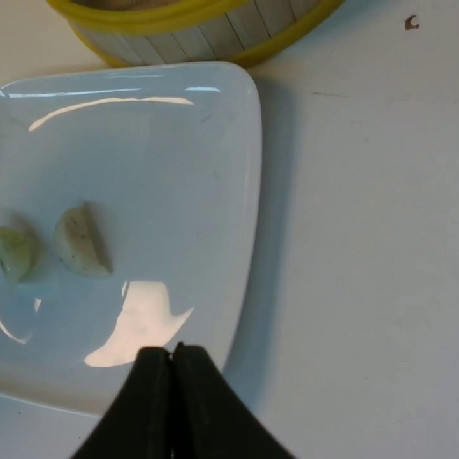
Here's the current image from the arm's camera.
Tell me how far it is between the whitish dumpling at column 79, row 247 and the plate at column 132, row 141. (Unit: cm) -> ~8.7 cm
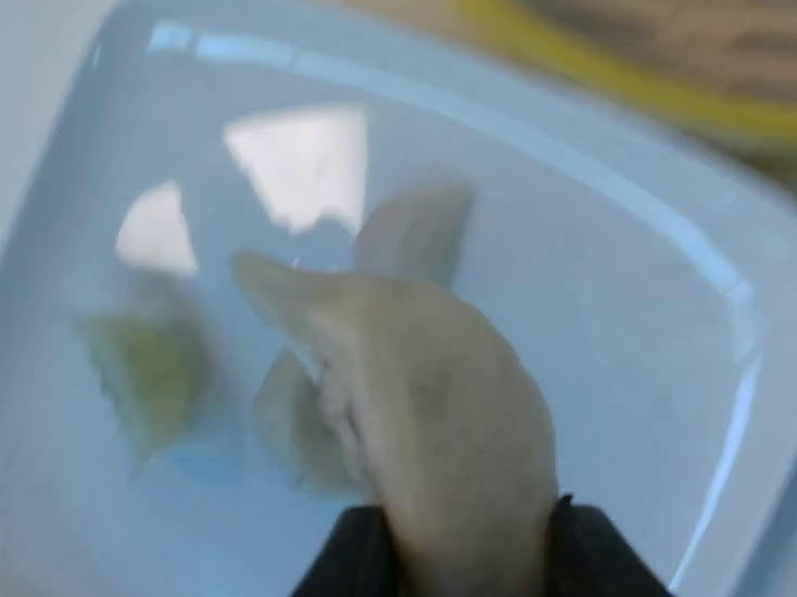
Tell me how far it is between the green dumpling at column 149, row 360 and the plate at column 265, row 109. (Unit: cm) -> ~8.3 cm
